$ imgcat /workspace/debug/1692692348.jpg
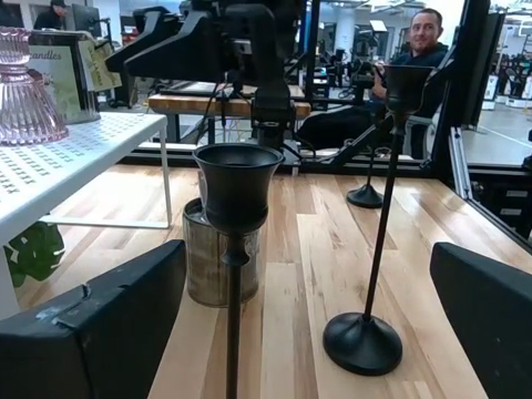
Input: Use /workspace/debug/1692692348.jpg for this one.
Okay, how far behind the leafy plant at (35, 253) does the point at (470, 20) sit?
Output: Approx. 31.4 centimetres.
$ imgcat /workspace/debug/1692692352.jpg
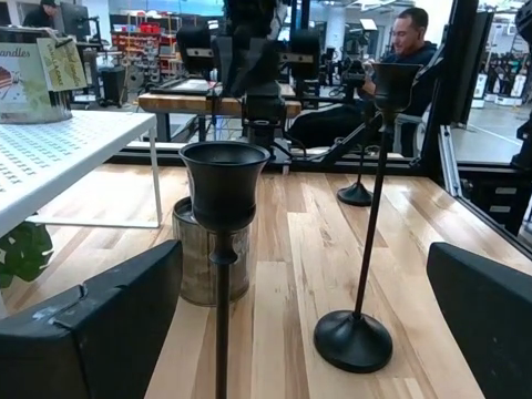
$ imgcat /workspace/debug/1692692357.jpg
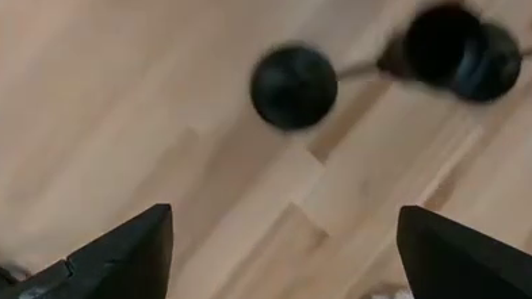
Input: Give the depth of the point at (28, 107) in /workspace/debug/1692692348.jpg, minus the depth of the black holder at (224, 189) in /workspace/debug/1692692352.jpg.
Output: 19.7 centimetres.
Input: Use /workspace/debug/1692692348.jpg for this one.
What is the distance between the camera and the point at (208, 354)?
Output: Approx. 30.1 centimetres.
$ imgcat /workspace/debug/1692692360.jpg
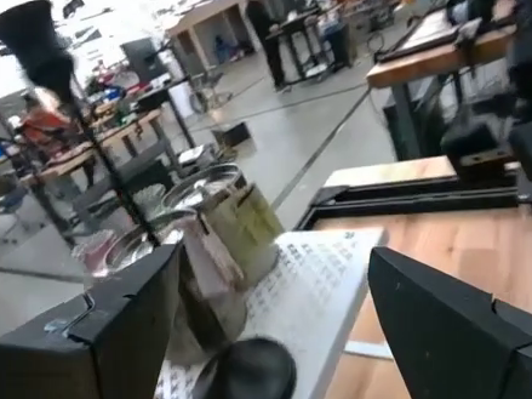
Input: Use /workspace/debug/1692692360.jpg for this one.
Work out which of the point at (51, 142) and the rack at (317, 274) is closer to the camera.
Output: The rack at (317, 274).
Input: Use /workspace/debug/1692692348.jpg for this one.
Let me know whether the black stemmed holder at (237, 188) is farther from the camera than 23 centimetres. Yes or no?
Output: No.
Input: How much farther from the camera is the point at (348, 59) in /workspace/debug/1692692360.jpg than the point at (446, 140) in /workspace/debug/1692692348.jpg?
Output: 503.4 centimetres.
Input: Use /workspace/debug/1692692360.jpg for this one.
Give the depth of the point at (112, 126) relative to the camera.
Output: Approx. 377.8 centimetres.
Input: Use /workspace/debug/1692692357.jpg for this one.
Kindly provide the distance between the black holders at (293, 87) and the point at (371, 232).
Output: Approx. 14.7 centimetres.
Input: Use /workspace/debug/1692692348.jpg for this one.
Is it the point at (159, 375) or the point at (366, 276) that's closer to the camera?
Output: The point at (159, 375).
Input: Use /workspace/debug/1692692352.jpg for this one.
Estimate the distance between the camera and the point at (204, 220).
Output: Approx. 13.0 centimetres.
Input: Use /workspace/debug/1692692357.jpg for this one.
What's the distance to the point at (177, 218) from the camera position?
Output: Approx. 35.9 centimetres.
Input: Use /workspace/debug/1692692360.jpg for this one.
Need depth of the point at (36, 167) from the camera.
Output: Approx. 340.4 centimetres.
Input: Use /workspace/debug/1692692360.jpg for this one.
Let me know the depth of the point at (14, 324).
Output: Approx. 291.3 centimetres.
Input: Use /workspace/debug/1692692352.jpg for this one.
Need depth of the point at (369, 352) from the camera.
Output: Approx. 29.2 centimetres.
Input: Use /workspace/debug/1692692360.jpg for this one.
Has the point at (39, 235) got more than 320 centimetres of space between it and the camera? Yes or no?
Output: Yes.
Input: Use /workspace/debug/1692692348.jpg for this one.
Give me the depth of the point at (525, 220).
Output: Approx. 72.0 centimetres.
